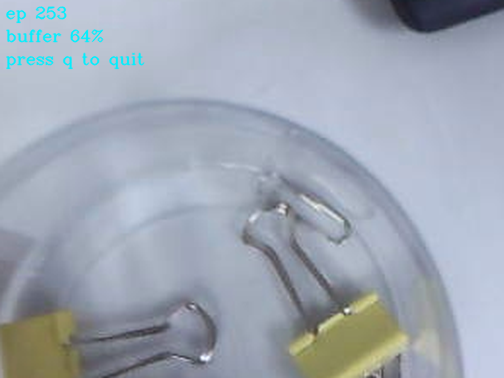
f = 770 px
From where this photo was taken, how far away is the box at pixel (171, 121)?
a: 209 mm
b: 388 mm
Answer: a
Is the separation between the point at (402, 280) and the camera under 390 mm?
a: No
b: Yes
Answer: b
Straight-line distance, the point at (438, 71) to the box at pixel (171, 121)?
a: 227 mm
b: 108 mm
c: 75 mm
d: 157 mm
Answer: c
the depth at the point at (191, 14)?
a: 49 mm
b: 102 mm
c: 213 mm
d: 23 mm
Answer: c
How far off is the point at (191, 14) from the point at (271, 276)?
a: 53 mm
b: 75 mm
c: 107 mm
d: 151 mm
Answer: b
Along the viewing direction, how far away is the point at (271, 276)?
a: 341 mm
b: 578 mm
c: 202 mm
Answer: c
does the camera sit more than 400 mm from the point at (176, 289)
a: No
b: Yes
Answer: a
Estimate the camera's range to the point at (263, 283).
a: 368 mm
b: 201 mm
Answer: b
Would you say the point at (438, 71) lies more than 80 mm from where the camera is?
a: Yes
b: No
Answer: a
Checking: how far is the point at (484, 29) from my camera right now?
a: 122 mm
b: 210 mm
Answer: b
